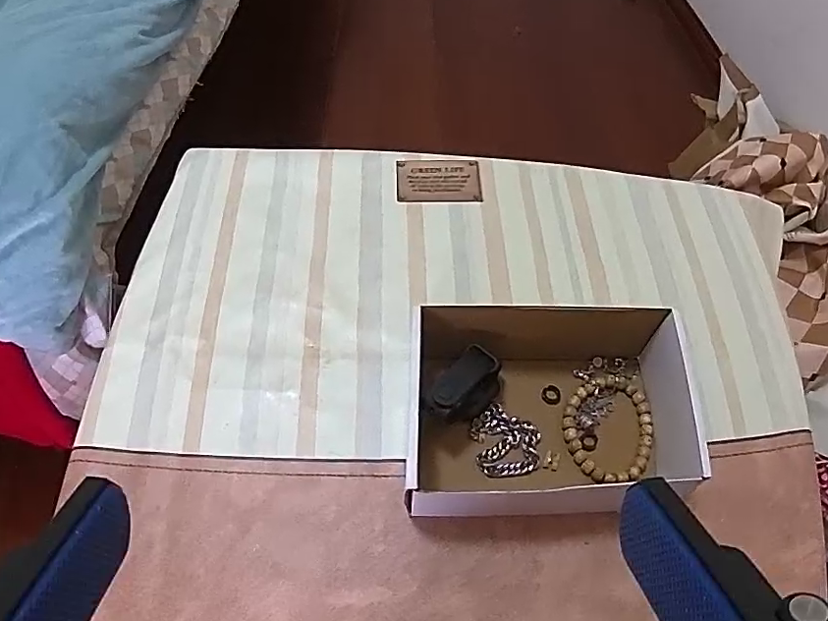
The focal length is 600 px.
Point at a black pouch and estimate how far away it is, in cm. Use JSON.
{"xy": [463, 377], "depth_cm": 37.0}
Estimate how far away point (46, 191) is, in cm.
43.8
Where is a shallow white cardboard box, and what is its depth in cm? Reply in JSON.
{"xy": [679, 381], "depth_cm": 35.2}
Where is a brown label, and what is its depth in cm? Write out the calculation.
Position in the image: (438, 181)
Edge pixels: (397, 180), (480, 180)
Size in the image = 480 - 397 = 83 px
True size ≈ 7.5 cm
Distance = focal length * true size / size in the image = 600 * 7.5 / 83 = 54.2 cm
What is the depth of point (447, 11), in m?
1.486
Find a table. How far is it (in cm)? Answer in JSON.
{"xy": [269, 269], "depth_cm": 48.6}
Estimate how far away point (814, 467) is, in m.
0.365
